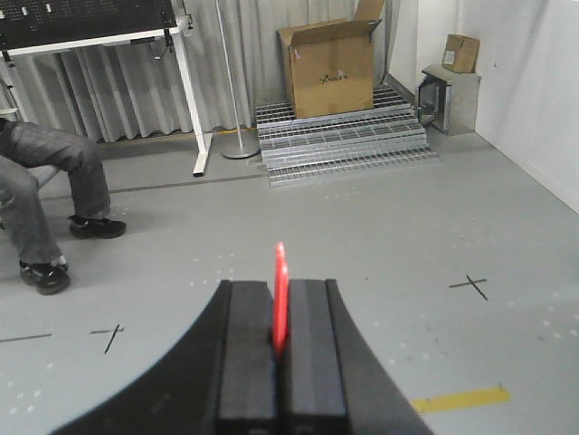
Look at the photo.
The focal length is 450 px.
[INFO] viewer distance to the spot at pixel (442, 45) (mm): 3016
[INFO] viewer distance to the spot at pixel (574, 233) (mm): 1793
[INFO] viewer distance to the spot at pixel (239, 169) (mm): 2685
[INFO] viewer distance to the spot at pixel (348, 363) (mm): 92
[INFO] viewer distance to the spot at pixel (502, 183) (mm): 2195
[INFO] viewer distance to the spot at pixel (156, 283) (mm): 1813
